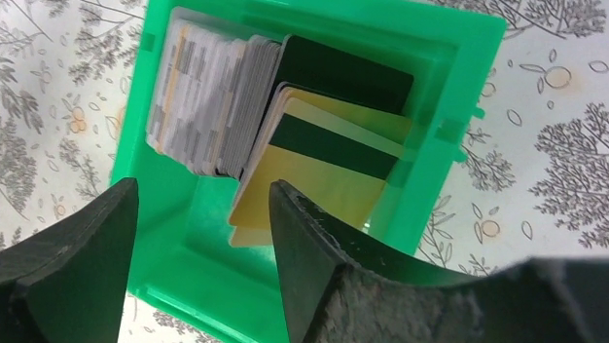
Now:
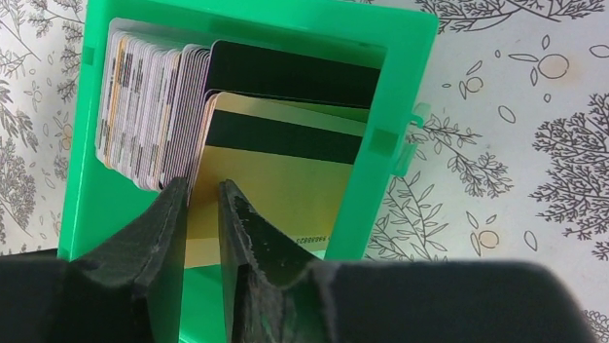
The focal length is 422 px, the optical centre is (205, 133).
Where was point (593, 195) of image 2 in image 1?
[583, 191]
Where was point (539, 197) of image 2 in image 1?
[537, 192]
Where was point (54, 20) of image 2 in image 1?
[71, 2]
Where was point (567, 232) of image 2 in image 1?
[559, 223]
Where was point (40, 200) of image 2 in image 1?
[41, 182]
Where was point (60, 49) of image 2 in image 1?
[75, 31]
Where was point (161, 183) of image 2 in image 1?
[218, 169]
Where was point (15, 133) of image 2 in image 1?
[17, 113]
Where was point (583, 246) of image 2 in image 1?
[571, 235]
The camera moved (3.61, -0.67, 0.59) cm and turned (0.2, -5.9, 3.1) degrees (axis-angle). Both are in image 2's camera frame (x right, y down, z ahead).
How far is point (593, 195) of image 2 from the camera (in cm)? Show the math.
In image 1: (583, 191)
Lens distortion: too large to triangulate
Depth by eye: about 15.5 cm
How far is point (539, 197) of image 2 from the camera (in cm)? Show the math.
In image 1: (537, 192)
Lens distortion: small
With the camera's turn undone = (537, 192) rotated by (-0.2, 5.9, -3.1) degrees = (617, 178)
Shift in x = 617 - 539 = 78 px
Pixels from centre = 617 - 205 = 412 px
Depth = (focal length * move right - pixels from centre * move ahead) / shift = (422 * 3.61 - 412 * 0.59) / 78 = (1523.42 - 243.08) / 78 = 1280.34 / 78 = 16.4 cm
